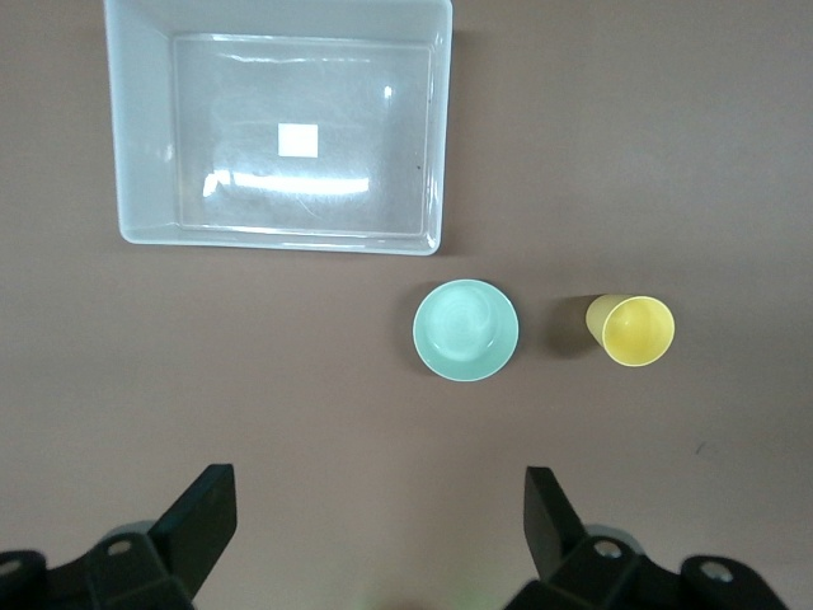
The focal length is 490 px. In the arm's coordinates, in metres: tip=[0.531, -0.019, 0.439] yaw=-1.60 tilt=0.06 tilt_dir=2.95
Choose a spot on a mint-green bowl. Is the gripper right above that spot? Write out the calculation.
Mint-green bowl: at (466, 324)
Spot straight below the gripper: (405, 309)
Offset right in the image ≈ 0.075 m
Offset up in the image ≈ -0.020 m
Image right, in the arm's axes = (cos(yaw), sin(yaw)) = (cos(-1.60), sin(-1.60)) = (-0.029, -1.000)
Image up, in the arm's axes = (-sin(yaw), cos(yaw)) = (1.000, -0.029)
Move = offset right × image right + offset up × image up = 0.075 × (-0.029, -1.000) + (-0.020) × (1.000, -0.029) = (-0.022, -0.074) m
New position = tip + move = (0.531, -0.019) + (-0.022, -0.074) = (0.509, -0.093) m
Distance to move = √((-0.022)² + (-0.074)²) = 0.077 m
Lined up (within 0.02 m)? 0.077 ≥ 0.02, so no
